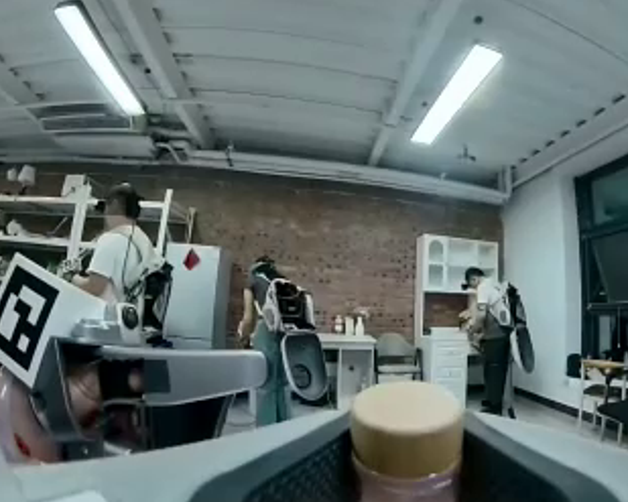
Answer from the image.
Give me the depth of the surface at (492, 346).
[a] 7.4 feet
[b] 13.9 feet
[a]
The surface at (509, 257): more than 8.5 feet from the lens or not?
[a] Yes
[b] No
[a]
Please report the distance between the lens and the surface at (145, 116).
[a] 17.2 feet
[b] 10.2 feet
[b]
